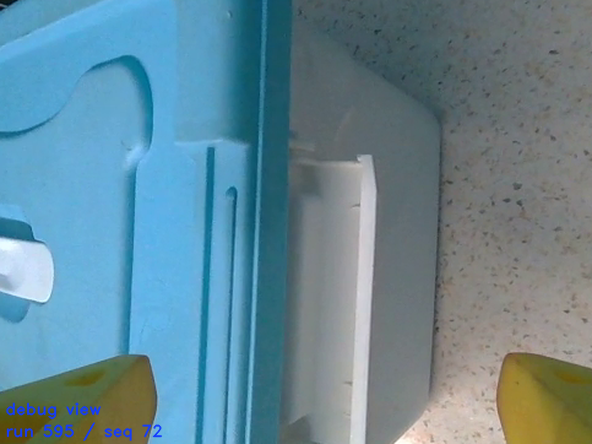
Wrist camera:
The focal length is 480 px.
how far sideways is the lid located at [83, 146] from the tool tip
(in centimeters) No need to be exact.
Left by 9cm.

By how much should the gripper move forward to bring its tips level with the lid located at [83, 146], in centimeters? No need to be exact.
Approximately 10cm.

